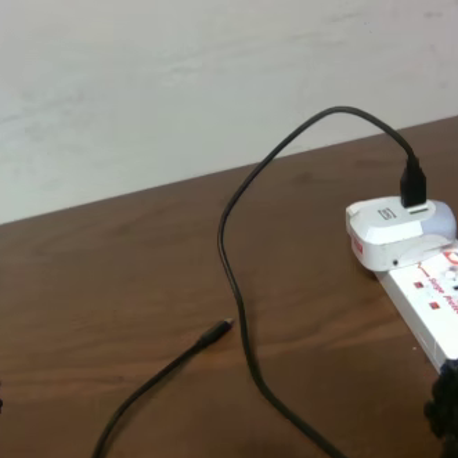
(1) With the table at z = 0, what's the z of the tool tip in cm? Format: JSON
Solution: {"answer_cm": 16.6}
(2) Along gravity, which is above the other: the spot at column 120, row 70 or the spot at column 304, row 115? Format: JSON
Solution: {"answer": "spot at column 120, row 70"}
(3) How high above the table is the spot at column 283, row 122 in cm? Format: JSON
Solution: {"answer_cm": 4.5}
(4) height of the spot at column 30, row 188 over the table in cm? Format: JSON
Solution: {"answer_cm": 4.1}
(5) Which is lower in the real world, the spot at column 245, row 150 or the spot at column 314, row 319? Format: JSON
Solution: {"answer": "spot at column 314, row 319"}
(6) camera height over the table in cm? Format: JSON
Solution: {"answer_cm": 24.3}
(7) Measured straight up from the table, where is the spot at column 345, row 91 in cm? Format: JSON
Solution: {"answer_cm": 6.5}
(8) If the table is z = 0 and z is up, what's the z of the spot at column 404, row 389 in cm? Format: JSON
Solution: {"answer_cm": 0.0}
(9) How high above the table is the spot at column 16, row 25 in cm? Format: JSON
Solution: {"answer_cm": 23.5}
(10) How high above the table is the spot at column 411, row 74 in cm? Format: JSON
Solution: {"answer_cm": 6.7}
